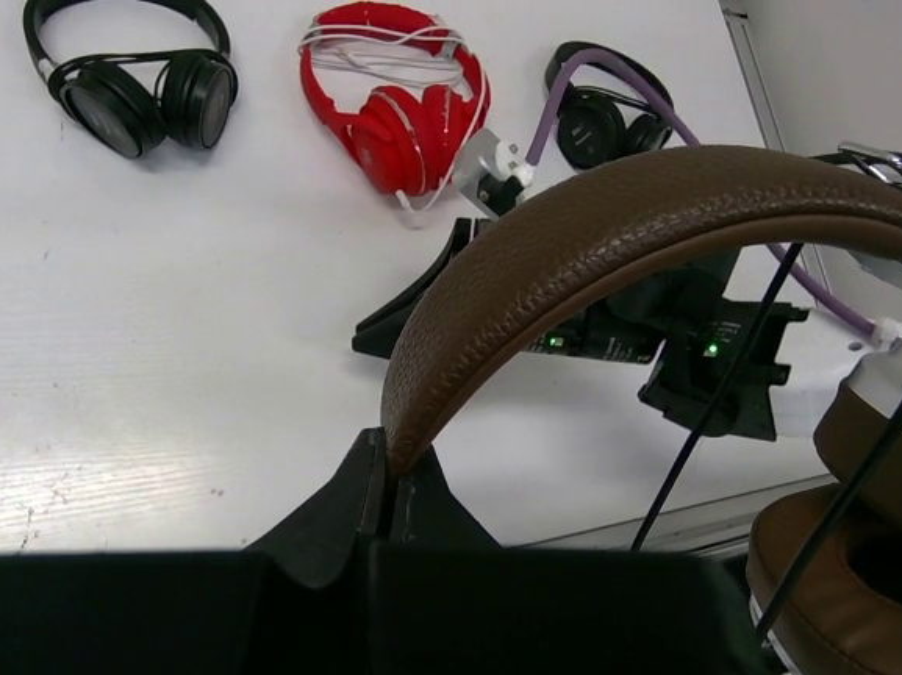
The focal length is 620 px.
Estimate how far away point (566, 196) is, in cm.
11.0
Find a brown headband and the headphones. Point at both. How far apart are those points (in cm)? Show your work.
Brown headband: pixel (644, 214), depth ≈ 10.0 cm
Headphones: pixel (130, 117), depth ≈ 42.5 cm
Offset across the image ≈ 28.8 cm
Depth offset = 42.5 - 10.0 = 32.5 cm
Distance = √(offset across the image² + depth offset²) = √(28.8² + 32.5²) = 43.4 cm
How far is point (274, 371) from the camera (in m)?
0.48
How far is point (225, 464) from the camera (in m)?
0.45
